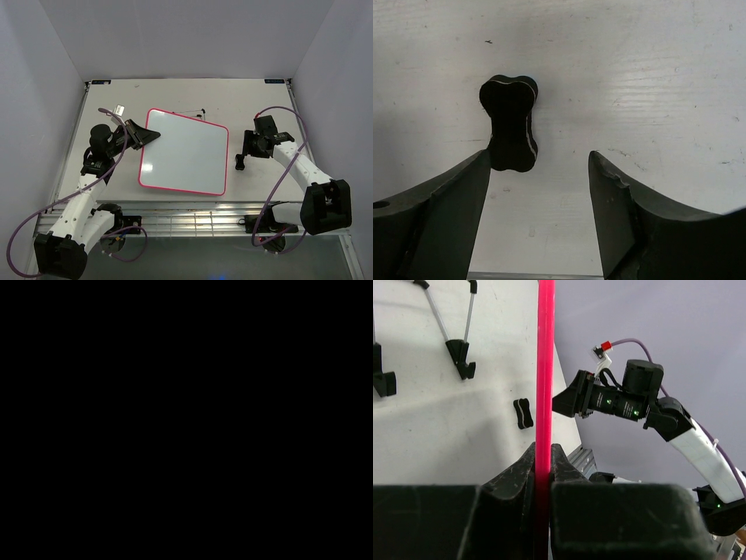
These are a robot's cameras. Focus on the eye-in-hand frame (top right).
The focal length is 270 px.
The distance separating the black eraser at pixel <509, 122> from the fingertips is 2.2 in.
